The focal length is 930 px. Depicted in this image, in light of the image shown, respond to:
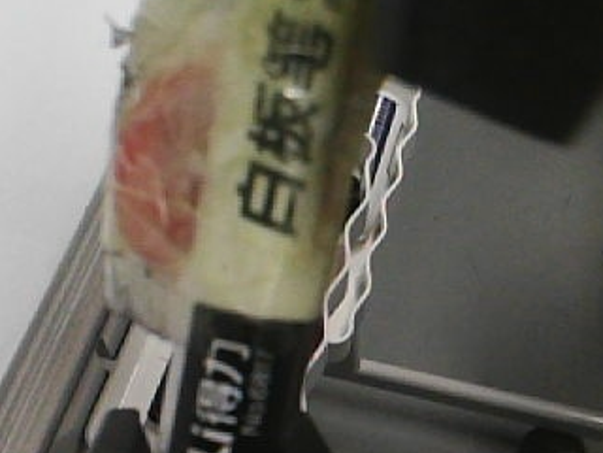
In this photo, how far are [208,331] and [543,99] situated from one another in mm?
40

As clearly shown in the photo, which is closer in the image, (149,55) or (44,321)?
(149,55)

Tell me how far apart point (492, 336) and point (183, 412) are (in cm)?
117.5

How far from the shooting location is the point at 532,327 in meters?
1.239

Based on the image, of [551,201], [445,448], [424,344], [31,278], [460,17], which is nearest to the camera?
[460,17]

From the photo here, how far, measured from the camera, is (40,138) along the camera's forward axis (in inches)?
10.32

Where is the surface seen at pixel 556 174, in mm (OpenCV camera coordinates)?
(363, -75, 1378)

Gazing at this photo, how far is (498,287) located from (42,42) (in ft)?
3.513

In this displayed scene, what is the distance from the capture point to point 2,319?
0.799 feet

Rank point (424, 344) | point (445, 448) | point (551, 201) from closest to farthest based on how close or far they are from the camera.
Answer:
point (445, 448) < point (424, 344) < point (551, 201)

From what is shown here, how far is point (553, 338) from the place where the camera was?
4.031ft

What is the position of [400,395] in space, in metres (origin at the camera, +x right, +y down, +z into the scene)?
(0.123, 0.213, 1.195)

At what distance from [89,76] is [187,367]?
0.200 metres

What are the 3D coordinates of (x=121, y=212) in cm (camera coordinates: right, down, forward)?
(-2.0, -0.2, 10.1)

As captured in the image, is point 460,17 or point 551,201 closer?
point 460,17

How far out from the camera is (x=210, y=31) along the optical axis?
0.302 ft

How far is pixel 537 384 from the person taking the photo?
1194 millimetres

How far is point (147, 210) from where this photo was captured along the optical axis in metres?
0.098

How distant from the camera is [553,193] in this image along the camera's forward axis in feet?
4.460

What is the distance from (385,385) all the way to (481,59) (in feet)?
3.729

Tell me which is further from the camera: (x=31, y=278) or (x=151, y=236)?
(x=31, y=278)

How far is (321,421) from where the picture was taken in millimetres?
1182

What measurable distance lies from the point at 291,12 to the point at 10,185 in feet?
0.595
